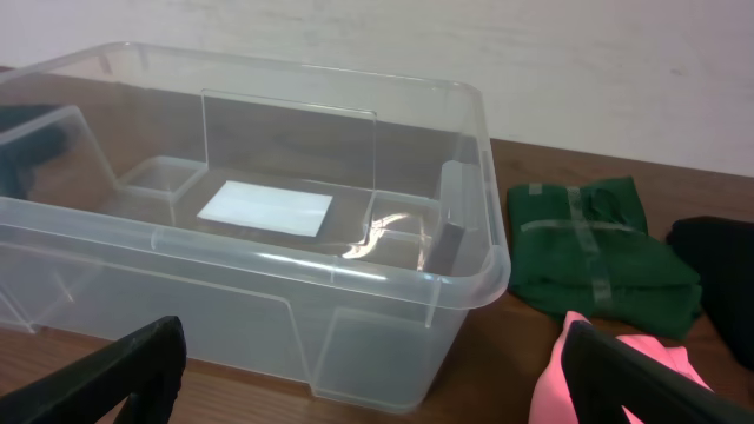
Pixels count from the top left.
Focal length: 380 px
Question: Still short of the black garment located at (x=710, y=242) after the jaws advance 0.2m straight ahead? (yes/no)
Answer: yes

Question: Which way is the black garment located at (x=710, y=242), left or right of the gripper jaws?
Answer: right

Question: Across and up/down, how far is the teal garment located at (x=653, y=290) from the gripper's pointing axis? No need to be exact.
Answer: right by 9in; down by 4in

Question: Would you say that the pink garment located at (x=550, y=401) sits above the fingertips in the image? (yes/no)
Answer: no

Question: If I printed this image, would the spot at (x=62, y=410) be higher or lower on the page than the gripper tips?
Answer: lower

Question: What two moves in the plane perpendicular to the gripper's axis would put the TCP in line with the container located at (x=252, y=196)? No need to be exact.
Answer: left by 5in; down by 4in

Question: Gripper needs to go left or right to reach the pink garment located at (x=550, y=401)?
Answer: right

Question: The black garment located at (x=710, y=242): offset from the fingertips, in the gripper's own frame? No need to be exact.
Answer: right by 13in; down by 4in; forward by 10in

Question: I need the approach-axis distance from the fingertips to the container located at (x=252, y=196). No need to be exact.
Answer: around 13in

